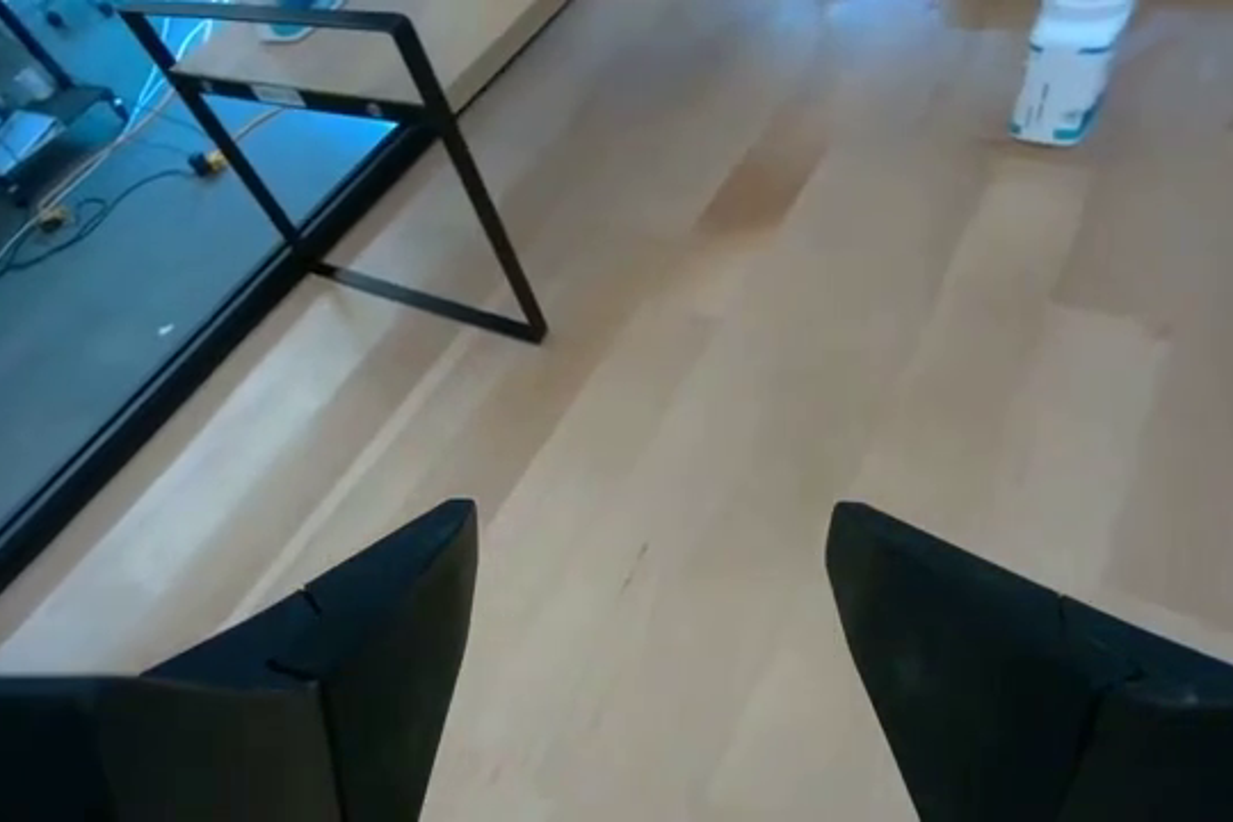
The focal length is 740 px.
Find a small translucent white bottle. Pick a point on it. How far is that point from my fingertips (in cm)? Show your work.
Where the fingertips would meet: at (653, 547), depth ≈ 11.0 cm
Small translucent white bottle: at (1067, 42), depth ≈ 35.6 cm
Ahead = object depth - fingertip depth = 35.6 - 11.0 = 24.6 cm
Right of the fingertips ≈ 22.6 cm
Down from the fingertips ≈ -20.3 cm
Total distance = sqrt(ahead^2 + right^2 + down^2) = sqrt(24.6^2 + 22.6^2 + (-20.3)^2) = 39.1 cm
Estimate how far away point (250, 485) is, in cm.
40.8
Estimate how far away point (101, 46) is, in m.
3.500
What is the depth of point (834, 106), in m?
0.469
